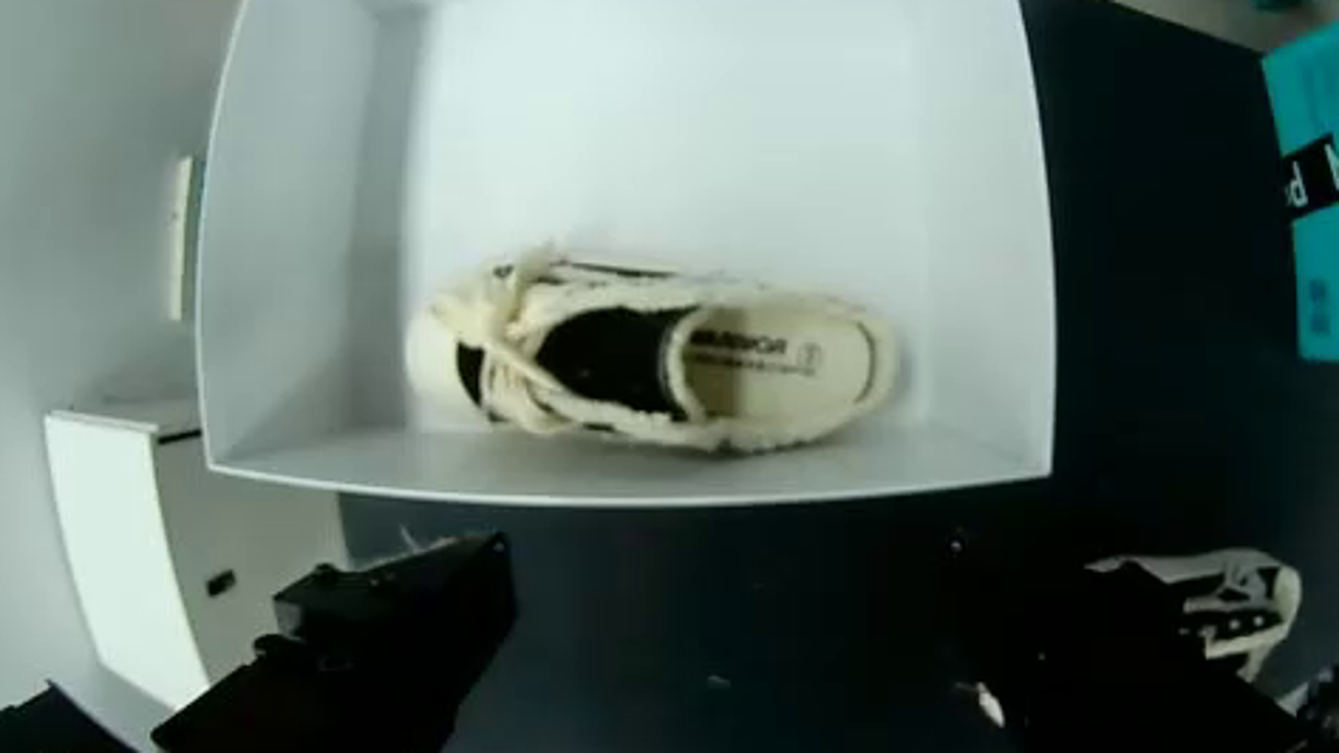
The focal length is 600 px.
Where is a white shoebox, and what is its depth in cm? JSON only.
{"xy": [703, 49], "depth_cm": 34.1}
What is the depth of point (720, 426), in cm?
26.5
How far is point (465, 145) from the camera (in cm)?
34.1
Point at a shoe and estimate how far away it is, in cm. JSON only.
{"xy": [553, 346], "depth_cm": 28.2}
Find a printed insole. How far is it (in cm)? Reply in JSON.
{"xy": [779, 363], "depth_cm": 31.7}
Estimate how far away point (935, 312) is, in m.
0.335
